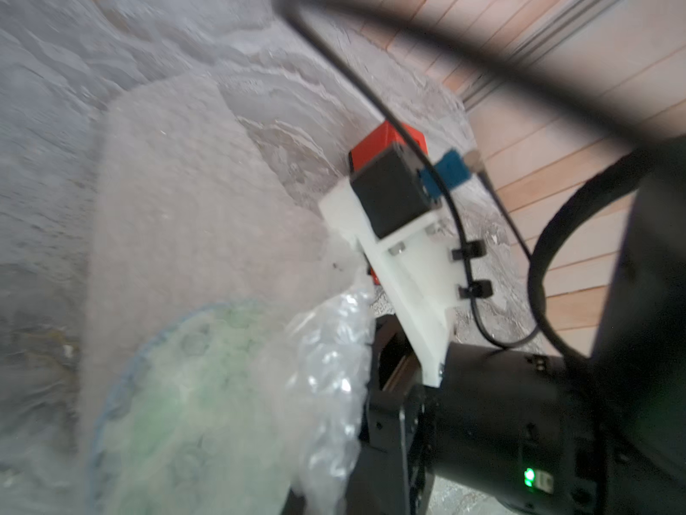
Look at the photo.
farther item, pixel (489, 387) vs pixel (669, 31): pixel (669, 31)
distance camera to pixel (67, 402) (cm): 13.9
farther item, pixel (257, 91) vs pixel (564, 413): pixel (257, 91)
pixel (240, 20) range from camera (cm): 28.9
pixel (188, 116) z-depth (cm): 22.5
